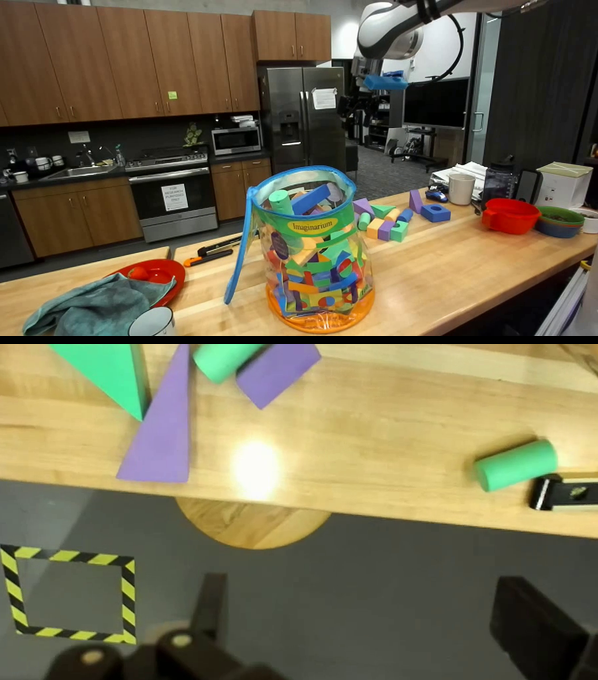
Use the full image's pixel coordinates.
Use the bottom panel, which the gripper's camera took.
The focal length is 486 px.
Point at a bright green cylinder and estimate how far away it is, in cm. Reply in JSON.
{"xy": [516, 464], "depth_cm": 51.2}
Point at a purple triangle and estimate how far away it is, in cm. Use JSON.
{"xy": [163, 428], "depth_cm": 47.2}
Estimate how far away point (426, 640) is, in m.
2.133
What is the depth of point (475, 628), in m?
2.098
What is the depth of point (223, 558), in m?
1.885
